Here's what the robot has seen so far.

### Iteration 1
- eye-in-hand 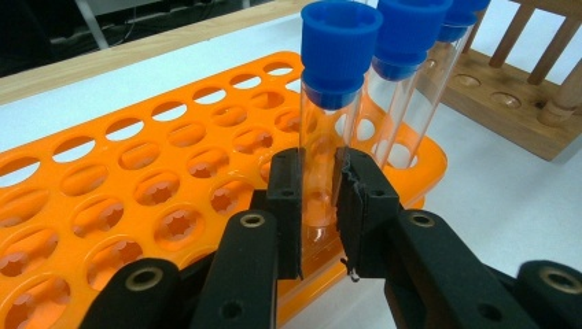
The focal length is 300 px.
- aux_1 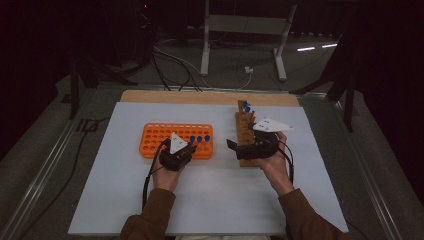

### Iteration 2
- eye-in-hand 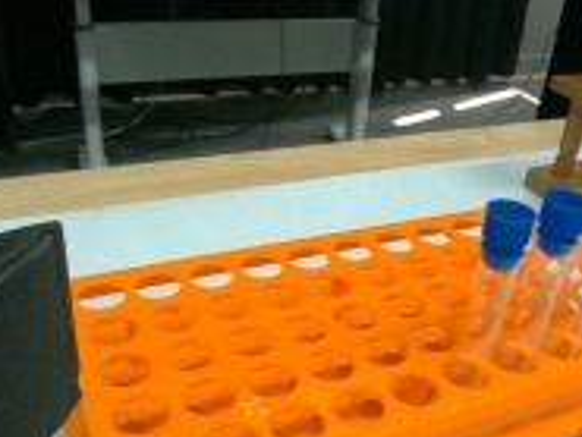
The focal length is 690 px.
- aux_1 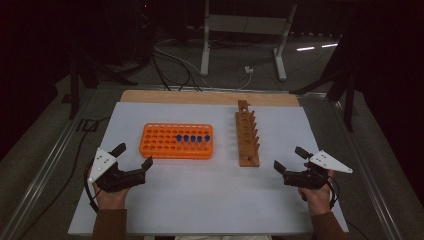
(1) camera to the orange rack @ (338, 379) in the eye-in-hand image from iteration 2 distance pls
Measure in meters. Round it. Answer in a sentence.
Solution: It's 0.25 meters away.
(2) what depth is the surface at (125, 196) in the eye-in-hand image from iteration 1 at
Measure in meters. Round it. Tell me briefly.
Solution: About 0.11 meters.
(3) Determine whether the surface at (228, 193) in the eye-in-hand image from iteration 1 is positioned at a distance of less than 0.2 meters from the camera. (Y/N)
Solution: Y.
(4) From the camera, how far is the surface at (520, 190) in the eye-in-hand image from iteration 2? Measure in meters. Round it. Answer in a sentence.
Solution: Its depth is about 0.49 meters.
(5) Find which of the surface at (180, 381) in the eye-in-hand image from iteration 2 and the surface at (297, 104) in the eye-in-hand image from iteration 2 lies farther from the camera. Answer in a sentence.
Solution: The surface at (297, 104) in the eye-in-hand image from iteration 2 is farther.
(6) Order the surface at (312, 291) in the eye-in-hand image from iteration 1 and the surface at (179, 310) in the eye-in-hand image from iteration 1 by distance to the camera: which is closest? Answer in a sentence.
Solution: The surface at (179, 310) in the eye-in-hand image from iteration 1 is closest.
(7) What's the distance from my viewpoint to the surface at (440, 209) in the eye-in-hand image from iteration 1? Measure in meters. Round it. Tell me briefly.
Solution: About 0.17 meters from the camera.
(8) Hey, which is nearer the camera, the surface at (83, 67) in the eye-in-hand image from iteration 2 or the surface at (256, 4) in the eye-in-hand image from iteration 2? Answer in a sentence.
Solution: It's the surface at (83, 67) in the eye-in-hand image from iteration 2.
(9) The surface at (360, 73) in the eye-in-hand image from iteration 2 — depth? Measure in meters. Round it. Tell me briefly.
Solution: Depth: 1.95 meters.
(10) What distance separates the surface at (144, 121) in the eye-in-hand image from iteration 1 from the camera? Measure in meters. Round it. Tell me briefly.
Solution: Approximately 0.15 meters.
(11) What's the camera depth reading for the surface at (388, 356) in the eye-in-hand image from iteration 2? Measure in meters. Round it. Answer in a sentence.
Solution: It's 0.26 meters away.
